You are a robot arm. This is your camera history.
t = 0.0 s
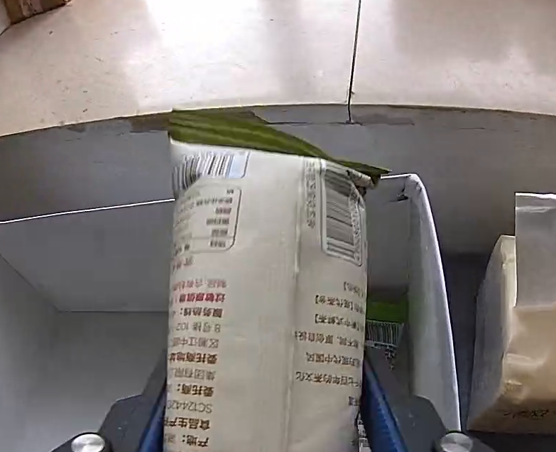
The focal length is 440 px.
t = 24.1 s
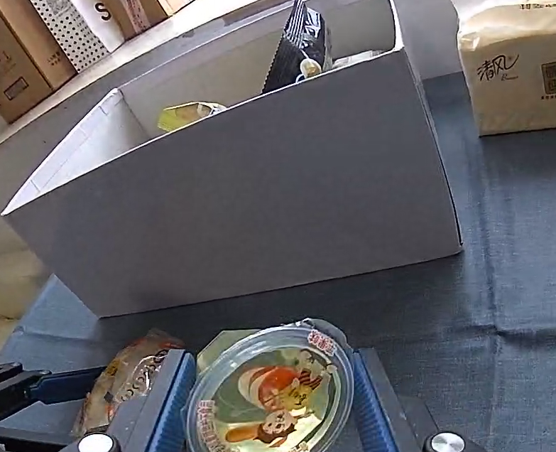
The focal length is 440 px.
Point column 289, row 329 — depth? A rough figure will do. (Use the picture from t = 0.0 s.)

10 centimetres

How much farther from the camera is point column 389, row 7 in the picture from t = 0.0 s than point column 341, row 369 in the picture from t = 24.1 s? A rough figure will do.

20 centimetres

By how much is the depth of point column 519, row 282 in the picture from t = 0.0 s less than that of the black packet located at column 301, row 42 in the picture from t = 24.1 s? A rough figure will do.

8 centimetres

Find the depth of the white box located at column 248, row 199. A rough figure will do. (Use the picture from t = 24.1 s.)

23 centimetres

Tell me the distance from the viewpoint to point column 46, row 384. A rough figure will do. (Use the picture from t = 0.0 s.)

29 centimetres

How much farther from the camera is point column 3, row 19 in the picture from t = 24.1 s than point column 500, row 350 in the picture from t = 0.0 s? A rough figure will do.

51 centimetres

